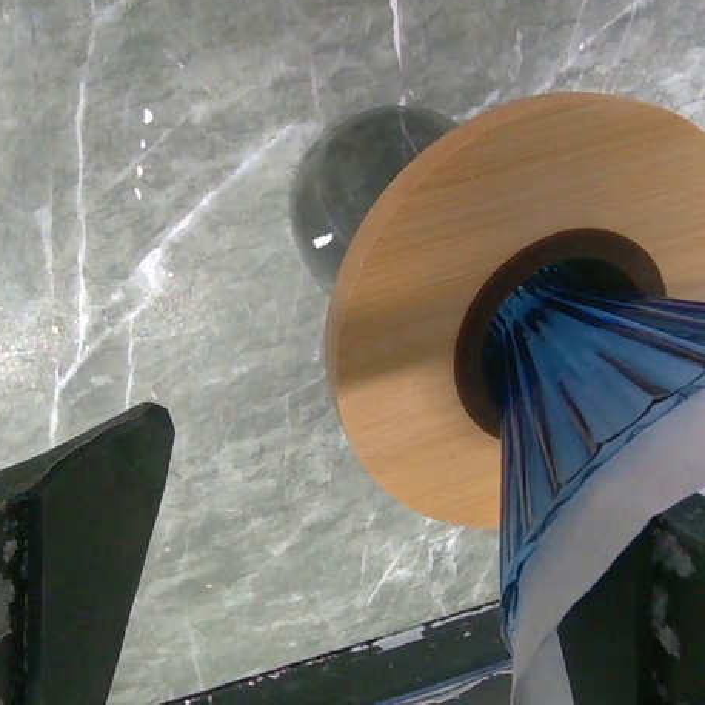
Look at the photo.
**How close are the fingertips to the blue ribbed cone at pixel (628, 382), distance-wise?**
Distance is 63 mm.

